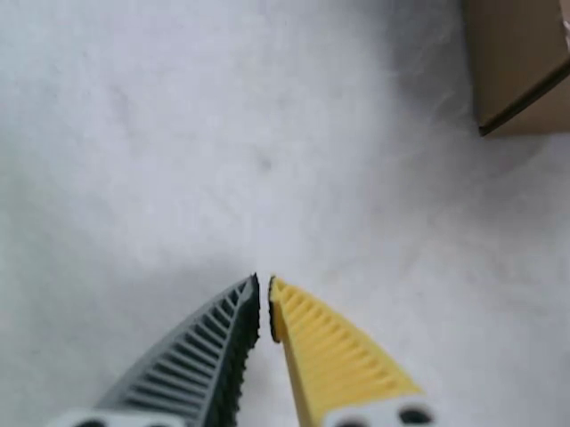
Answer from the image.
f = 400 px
**How far from the camera would you say the surface at (441, 125) is in centimeters? Roughly is fine.**
16

**Where along the depth axis is the surface at (373, 144), counting from the camera in centimeters? Roughly is fine.**
16

**How far from the camera would you say the surface at (176, 38) is in centimeters? Roughly is fine.**
17

**Estimate the distance that separates the surface at (424, 350) and the surface at (326, 84). (Unit: centimeters) Roughly is fine.**
11

**Where along the depth axis is the surface at (58, 205), counting from the camera in centimeters? Roughly is fine.**
16

**Check whether the distance from the camera to the surface at (424, 350) is below 30 cm.**
Yep

